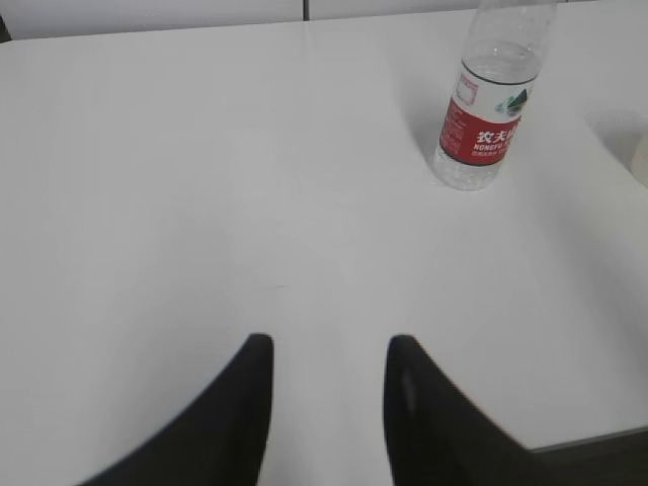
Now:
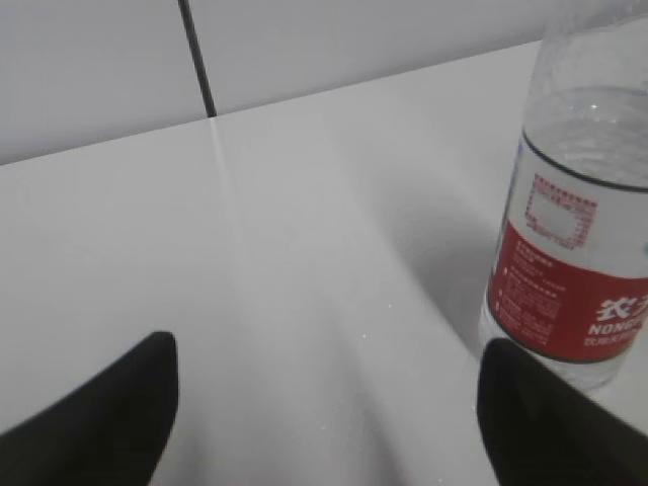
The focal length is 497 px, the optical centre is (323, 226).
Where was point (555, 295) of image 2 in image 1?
[462, 128]
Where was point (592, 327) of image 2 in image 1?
[475, 145]
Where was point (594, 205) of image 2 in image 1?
[477, 86]
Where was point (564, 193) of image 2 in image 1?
[468, 81]
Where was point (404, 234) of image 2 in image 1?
[412, 110]
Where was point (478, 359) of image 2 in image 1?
[431, 171]
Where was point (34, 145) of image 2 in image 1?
[193, 21]
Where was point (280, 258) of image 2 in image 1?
[341, 111]
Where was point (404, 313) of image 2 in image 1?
[401, 145]
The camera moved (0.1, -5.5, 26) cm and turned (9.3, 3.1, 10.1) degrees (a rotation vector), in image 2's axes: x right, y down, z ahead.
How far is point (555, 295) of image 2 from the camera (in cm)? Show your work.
Match in image 1: (462, 128)
Lens distortion: small
Without the rotation = (462, 128) rotated by (-9.3, -3.1, -10.1) degrees = (419, 191)
Disparity in x = 419 - 555 = -136 px
Pixels from centre = 419 - 323 = 96 px
Depth = (focal length * move right - pixels from centre * move ahead) / disparity = (497 * 0.1 - 96 * 26) / (-136) = (49.7 - 2496) / (-136) = -2446.3 / (-136) = 18.0 cm
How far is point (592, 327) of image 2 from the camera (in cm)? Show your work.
Match in image 1: (475, 145)
Lens distortion: small
Without the rotation = (475, 145) rotated by (-9.3, -3.1, -10.1) degrees = (435, 204)
Disparity in x = 435 - 592 = -157 px
Pixels from centre = 435 - 323 = 112 px
Depth = (focal length * move right - pixels from centre * move ahead) / disparity = (497 * 0.1 - 112 * 26) / (-157) = (49.7 - 2912) / (-157) = -2862.3 / (-157) = 18.2 cm
